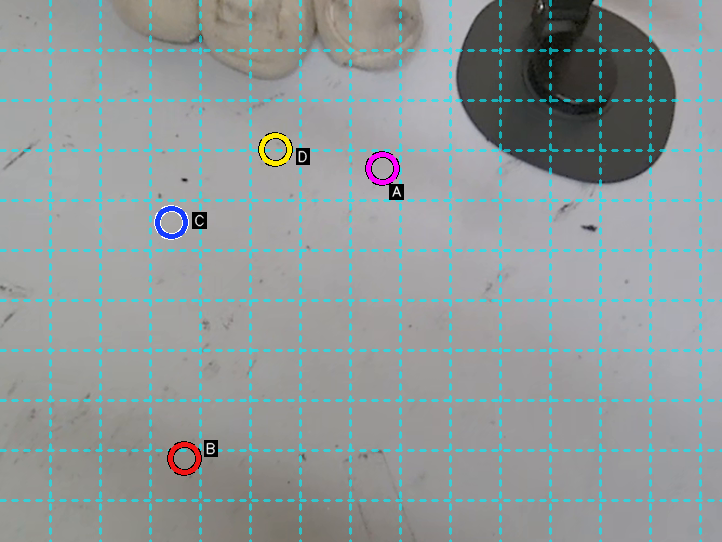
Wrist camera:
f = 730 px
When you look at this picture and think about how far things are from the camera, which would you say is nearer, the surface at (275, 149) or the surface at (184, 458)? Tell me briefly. the surface at (184, 458)
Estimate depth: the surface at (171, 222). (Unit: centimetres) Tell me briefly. The surface at (171, 222) sits about 23.4 centimeters away.
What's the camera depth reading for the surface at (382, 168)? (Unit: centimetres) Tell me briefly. The surface at (382, 168) sits about 25.5 centimeters away.
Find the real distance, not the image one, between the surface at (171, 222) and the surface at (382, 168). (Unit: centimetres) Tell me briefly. My estimate is 7.3 centimeters.
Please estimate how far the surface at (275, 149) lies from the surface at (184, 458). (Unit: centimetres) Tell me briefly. It's about 10.5 centimeters.
